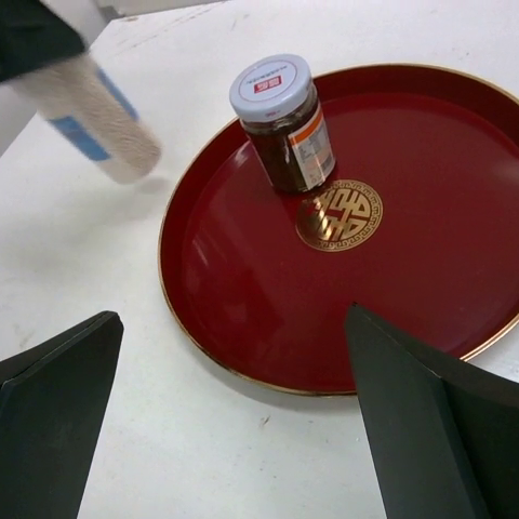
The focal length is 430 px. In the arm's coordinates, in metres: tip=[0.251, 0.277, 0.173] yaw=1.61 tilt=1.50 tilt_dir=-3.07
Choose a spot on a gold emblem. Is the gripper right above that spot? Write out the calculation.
Gold emblem: pixel (338, 218)
Where the gripper would land: (331, 425)
Offset right in the image ≈ 0.028 m
Offset up in the image ≈ 0.154 m
Image right, in the arm's axes = (cos(yaw), sin(yaw)) = (cos(1.61), sin(1.61)) = (-0.039, 0.999)
Image up, in the arm's axes = (-sin(yaw), cos(yaw)) = (-0.999, -0.039)
Move = offset right · image right + offset up · image up = 0.028 · (-0.039, 0.999) + 0.154 · (-0.999, -0.039) = (-0.155, 0.022) m
Goal = tip + move = (0.251, 0.277) + (-0.155, 0.022) = (0.096, 0.299) m
Distance to move = √((-0.155)² + 0.022²) = 0.157 m
Lined up (within 0.02 m)? 0.157 ≥ 0.02, so no
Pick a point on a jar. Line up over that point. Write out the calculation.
Jar: pixel (274, 100)
Where the gripper would land: (331, 425)
Offset right in the image ≈ 0.009 m (as if seen from straight overhead; perspective puts the point's pixel left of the landing spot)
Offset up in the image ≈ 0.190 m
Image right, in the arm's axes = (cos(yaw), sin(yaw)) = (cos(1.61), sin(1.61)) = (-0.039, 0.999)
Image up, in the arm's axes = (-sin(yaw), cos(yaw)) = (-0.999, -0.039)
Move = offset right · image right + offset up · image up = 0.009 · (-0.039, 0.999) + 0.190 · (-0.999, -0.039) = (-0.190, 0.002) m
Goal = tip + move = (0.251, 0.277) + (-0.190, 0.002) = (0.061, 0.279) m
Distance to move = √((-0.190)² + 0.002²) = 0.190 m
Lined up before the move (within 0.02 m)? 0.190 ≥ 0.02, so no
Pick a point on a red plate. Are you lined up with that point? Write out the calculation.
Red plate: pixel (444, 199)
Where the gripper would land: (331, 425)
Offset right in the image ≈ 0.106 m
Offset up in the image ≈ 0.148 m
Image right, in the arm's axes = (cos(yaw), sin(yaw)) = (cos(1.61), sin(1.61)) = (-0.039, 0.999)
Image up, in the arm's axes = (-sin(yaw), cos(yaw)) = (-0.999, -0.039)
Move = offset right · image right + offset up · image up = 0.106 · (-0.039, 0.999) + 0.148 · (-0.999, -0.039) = (-0.152, 0.100) m
Goal = tip + move = (0.251, 0.277) + (-0.152, 0.100) = (0.099, 0.377) m
Distance to move = √((-0.152)² + 0.100²) = 0.182 m
Lined up (within 0.02 m)? 0.182 ≥ 0.02, so no
